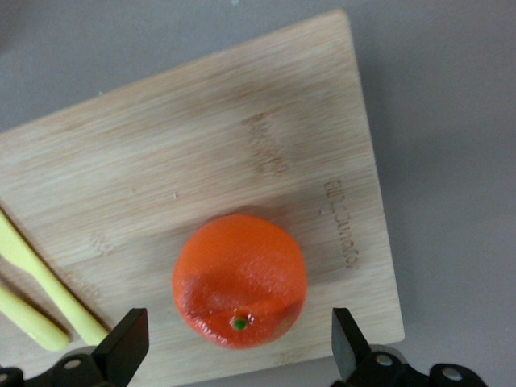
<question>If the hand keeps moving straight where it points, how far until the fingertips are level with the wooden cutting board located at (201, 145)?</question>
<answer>17 millimetres.</answer>
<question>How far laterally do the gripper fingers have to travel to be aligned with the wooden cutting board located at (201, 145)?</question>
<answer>Left 23 millimetres.</answer>
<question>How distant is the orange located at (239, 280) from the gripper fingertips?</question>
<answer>25 millimetres.</answer>
